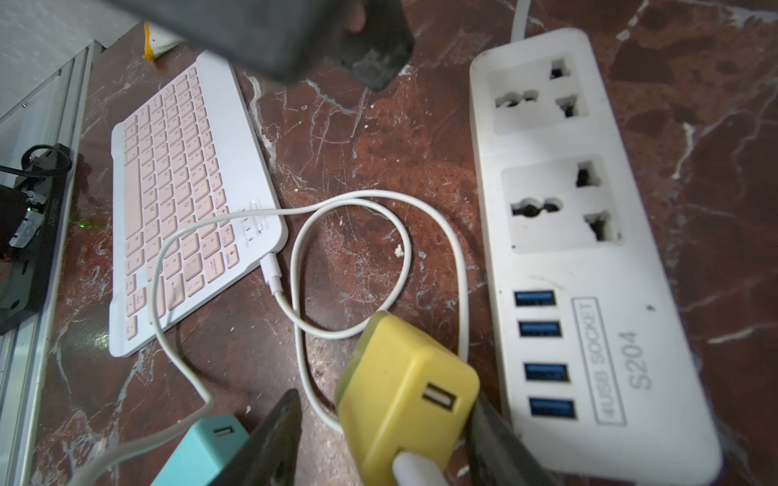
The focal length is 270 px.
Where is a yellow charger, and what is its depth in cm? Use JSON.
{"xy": [406, 392], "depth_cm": 7.5}
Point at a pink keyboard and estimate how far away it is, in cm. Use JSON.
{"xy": [176, 191], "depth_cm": 22.2}
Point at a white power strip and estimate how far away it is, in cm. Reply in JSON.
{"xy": [606, 407], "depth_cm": 7.8}
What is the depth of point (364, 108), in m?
0.189
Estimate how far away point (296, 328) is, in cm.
15.0
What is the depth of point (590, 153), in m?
0.101
